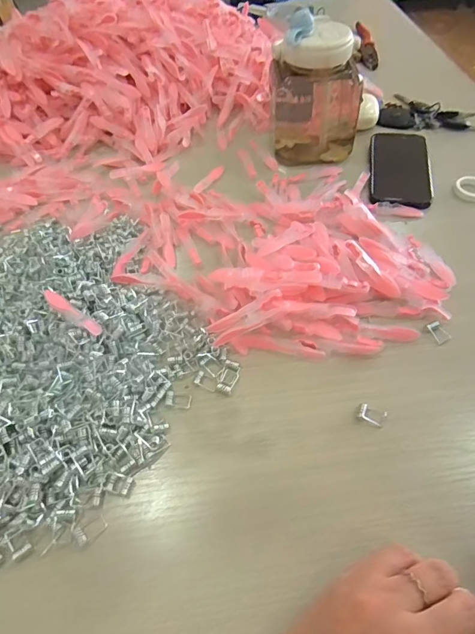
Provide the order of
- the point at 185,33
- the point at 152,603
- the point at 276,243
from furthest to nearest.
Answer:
the point at 185,33 > the point at 276,243 > the point at 152,603

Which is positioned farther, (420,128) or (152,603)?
(420,128)

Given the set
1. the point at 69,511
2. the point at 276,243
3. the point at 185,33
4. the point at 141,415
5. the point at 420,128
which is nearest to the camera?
the point at 69,511

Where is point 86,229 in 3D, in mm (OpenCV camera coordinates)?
(-184, -107, 500)

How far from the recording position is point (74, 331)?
0.39 metres

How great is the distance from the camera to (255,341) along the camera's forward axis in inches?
15.51

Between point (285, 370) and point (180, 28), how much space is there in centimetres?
62.1

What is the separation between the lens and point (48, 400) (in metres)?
0.35

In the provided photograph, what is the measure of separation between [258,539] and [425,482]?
136 mm

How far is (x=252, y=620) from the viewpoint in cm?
27.3

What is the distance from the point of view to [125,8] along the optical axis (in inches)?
25.82

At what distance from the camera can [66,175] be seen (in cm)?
56.9

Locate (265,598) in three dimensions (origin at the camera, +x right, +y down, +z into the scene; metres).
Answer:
(0.020, 0.192, 0.280)

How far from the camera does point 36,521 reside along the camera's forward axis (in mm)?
306

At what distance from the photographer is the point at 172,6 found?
2.301ft

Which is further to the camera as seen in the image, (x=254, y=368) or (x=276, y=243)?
(x=276, y=243)

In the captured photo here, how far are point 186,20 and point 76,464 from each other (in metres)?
0.71

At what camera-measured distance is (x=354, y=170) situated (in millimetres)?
540

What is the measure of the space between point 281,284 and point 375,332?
3.95 inches

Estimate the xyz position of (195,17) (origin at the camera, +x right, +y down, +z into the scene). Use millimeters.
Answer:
(-71, -510, 696)

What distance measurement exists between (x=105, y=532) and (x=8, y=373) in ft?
0.56

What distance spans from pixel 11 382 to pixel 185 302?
0.18 m

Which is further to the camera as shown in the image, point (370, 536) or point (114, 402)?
point (114, 402)
